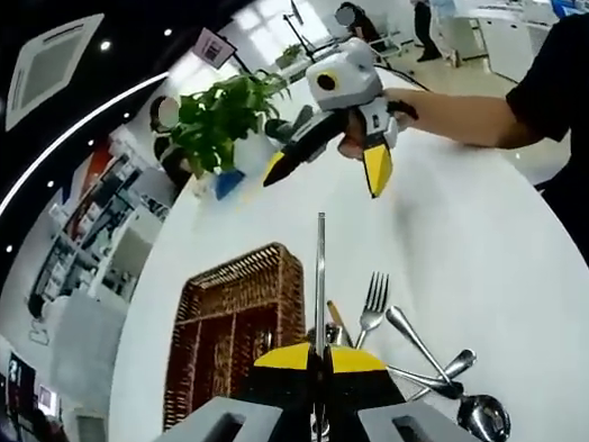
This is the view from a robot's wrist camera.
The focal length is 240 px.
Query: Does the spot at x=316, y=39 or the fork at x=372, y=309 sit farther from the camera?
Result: the spot at x=316, y=39
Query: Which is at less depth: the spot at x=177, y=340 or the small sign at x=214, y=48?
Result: the spot at x=177, y=340
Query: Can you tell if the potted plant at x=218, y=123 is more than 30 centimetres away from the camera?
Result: yes
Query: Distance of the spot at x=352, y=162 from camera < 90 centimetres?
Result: yes
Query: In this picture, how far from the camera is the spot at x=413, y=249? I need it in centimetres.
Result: 27.1 centimetres
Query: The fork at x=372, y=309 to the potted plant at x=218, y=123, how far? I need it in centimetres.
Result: 53.8 centimetres
